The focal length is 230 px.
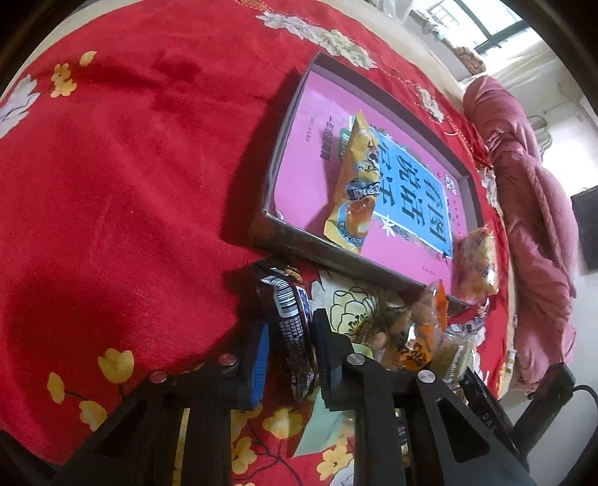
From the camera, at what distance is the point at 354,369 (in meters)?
0.073

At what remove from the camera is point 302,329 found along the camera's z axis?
105mm

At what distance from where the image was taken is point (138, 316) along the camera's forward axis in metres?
0.086

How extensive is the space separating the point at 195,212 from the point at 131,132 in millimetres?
75

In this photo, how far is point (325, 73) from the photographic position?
0.201 m

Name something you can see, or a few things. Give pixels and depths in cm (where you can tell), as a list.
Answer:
- dark snack packet [293, 329]: 10.4 cm
- box [283, 239]: 11.8 cm
- barred window [482, 22]
- bunched pink quilted duvet [530, 209]
- red cloth [111, 186]: 8.9 cm

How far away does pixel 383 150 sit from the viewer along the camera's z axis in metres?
0.212

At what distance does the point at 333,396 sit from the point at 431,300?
0.104 meters

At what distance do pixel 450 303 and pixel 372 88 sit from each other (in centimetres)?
25.0

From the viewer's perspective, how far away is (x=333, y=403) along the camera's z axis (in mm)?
65

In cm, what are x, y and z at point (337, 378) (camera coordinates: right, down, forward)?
(1.5, 4.3, 7.2)

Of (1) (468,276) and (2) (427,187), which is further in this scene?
(2) (427,187)

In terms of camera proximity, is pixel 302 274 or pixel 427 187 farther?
pixel 427 187

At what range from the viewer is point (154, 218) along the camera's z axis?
0.328 ft

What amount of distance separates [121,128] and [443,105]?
2.060 ft

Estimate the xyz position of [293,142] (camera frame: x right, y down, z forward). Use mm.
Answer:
(-1, -85, 158)

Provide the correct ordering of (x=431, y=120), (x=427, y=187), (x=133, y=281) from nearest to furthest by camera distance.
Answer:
(x=133, y=281) < (x=427, y=187) < (x=431, y=120)

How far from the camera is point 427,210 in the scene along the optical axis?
22.2cm
